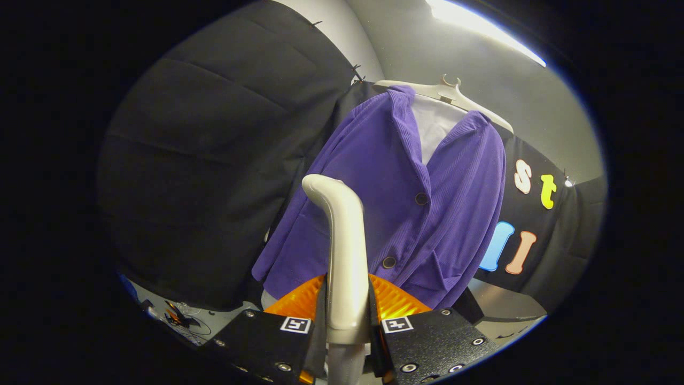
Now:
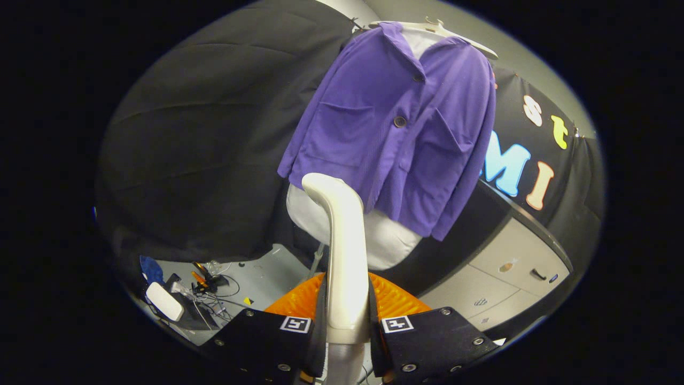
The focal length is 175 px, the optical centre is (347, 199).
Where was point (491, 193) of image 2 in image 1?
[470, 299]
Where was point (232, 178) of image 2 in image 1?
[206, 239]
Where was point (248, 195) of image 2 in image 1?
[220, 258]
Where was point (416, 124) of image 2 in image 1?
[407, 265]
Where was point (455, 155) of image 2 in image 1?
[441, 290]
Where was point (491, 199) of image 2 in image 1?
[469, 306]
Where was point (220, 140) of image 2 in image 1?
[198, 198]
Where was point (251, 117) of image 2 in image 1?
[231, 180]
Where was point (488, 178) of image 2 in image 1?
hidden
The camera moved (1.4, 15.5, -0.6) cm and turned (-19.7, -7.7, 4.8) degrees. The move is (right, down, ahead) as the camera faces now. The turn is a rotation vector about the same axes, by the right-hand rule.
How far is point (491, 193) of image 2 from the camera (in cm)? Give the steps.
Same point in image 1: (470, 299)
Lens distortion: too large to triangulate
Estimated depth ≈ 28.9 cm
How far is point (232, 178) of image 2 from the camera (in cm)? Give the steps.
Same point in image 1: (206, 239)
Lens distortion: too large to triangulate
Estimated depth ≈ 73.0 cm
